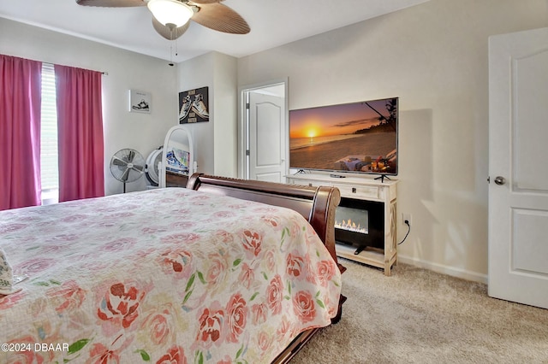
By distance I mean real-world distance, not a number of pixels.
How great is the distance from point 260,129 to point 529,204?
3262mm

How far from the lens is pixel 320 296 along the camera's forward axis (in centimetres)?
147

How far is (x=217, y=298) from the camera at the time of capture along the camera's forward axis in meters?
1.05

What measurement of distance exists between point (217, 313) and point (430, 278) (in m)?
2.22

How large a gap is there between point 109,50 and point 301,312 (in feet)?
13.2

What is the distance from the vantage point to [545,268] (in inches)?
77.8

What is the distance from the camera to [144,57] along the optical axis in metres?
4.04

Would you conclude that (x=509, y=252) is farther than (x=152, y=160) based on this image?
No

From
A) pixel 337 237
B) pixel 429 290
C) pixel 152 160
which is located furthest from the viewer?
pixel 152 160

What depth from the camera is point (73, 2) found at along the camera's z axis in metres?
2.63

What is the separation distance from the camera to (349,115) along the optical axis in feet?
9.54

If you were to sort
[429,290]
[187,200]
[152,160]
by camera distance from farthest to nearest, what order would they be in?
[152,160]
[429,290]
[187,200]

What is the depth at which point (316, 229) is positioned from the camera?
5.32ft

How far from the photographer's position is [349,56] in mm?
3084

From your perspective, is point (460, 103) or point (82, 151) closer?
point (460, 103)

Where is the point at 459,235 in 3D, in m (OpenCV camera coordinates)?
(1.67, 0.48, 2.52)

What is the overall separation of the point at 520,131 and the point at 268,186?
1.87m

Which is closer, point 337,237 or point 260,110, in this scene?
point 337,237

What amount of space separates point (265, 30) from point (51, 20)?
89.4 inches

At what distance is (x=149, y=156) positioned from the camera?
3.98m

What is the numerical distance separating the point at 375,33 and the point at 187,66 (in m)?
2.75

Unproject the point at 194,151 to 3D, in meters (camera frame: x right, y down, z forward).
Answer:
(-1.19, -0.46, 4.21)

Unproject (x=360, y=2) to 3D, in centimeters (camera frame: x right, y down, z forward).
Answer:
(81, -169, 263)
